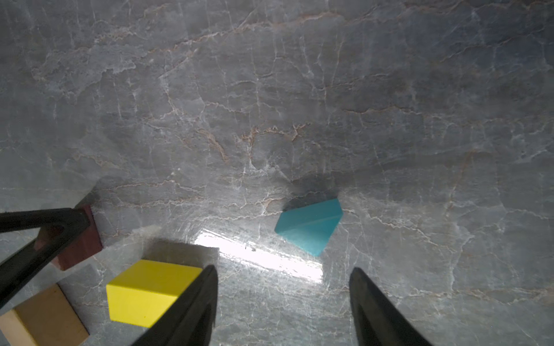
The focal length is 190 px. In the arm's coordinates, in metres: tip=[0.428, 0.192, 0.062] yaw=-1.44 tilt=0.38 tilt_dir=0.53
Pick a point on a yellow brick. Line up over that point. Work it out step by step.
Yellow brick: pixel (143, 291)
Going straight down, the gripper lands at: (291, 233)
Offset right in the image ≈ -0.102 m
Offset up in the image ≈ -0.036 m
Image right, in the arm's axes = (cos(yaw), sin(yaw)) = (cos(-1.44), sin(-1.44)) = (0.130, -0.991)
Image up, in the arm's axes = (-sin(yaw), cos(yaw)) = (0.991, 0.130)
Move = offset right · image right + offset up · image up = -0.102 · (0.130, -0.991) + (-0.036) · (0.991, 0.130) = (-0.049, 0.096) m
Target = tip + move = (0.428, 0.192) + (-0.049, 0.096) = (0.379, 0.288) m
Distance to move = √((-0.049)² + 0.096²) = 0.108 m
Lined up to begin with (within 0.02 m)? 0.108 ≥ 0.02, so no
